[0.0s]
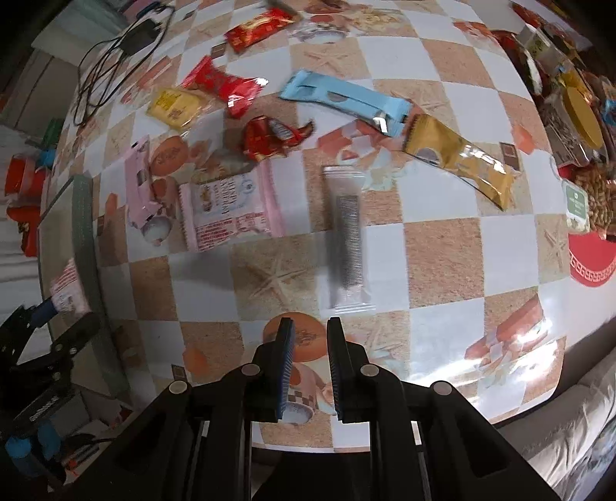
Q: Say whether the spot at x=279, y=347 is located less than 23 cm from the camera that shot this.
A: Yes.
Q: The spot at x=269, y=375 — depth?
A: 7.9 cm.
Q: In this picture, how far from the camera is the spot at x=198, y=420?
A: 6.2 cm.
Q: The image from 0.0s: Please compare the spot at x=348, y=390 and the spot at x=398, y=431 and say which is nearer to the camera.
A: The spot at x=398, y=431.
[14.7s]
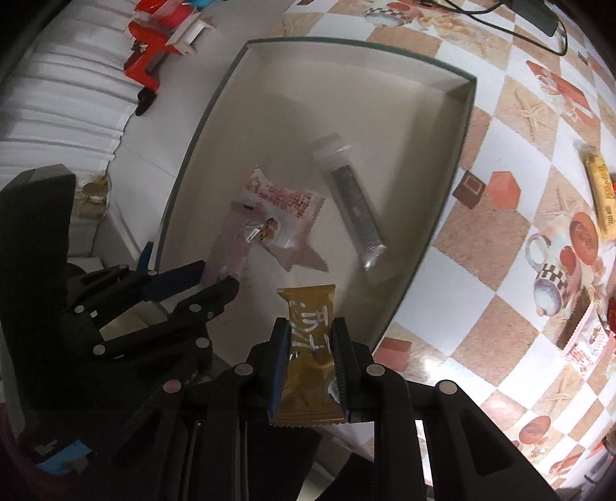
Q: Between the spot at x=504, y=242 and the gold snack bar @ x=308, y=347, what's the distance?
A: 16.6 cm.
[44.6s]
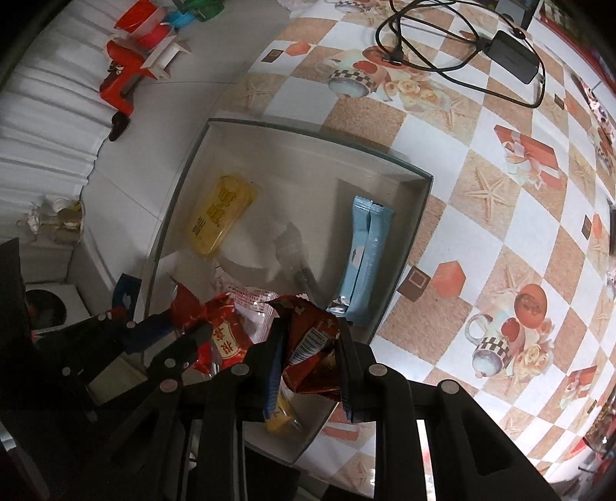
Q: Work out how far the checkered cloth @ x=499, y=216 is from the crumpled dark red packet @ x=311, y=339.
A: 23.4 cm.
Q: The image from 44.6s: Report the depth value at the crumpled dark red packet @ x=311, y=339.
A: 10.2 cm.
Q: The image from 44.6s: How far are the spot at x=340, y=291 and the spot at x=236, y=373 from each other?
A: 15.2 cm.
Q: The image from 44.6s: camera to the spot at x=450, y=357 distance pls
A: 20.4 cm.
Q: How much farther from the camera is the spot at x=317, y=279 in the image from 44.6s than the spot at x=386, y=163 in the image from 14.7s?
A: 7.7 cm.
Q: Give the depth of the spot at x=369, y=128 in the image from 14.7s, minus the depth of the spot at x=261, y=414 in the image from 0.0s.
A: 9.3 cm.
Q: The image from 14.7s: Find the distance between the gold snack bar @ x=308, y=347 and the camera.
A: 10.9 cm.
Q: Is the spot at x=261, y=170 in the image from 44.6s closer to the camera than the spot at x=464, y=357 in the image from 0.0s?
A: No.
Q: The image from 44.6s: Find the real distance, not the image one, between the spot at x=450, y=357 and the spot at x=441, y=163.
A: 20.3 cm.
